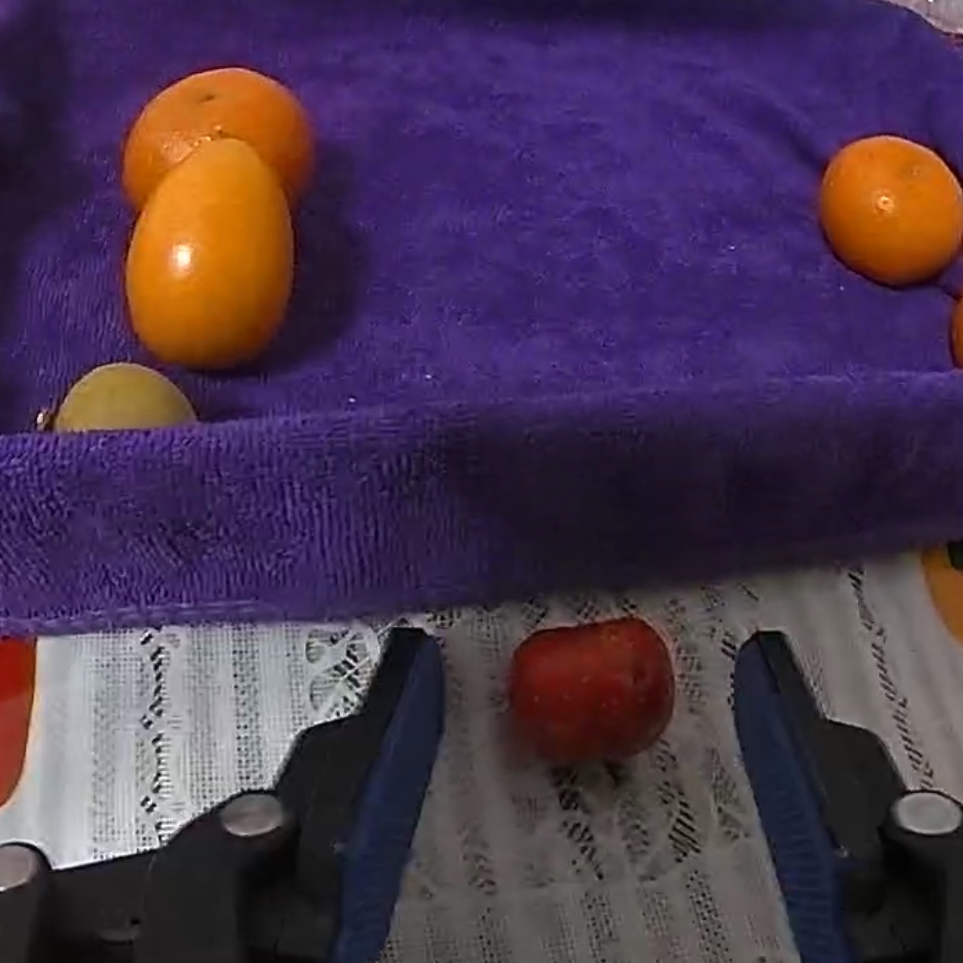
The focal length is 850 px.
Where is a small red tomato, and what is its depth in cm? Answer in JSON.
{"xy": [589, 690], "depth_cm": 11.5}
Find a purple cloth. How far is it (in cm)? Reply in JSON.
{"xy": [574, 347], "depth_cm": 17.5}
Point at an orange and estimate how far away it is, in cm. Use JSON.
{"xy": [889, 203], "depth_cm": 19.8}
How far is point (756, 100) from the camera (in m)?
0.262
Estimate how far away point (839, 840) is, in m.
0.076
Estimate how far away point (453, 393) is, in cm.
16.0
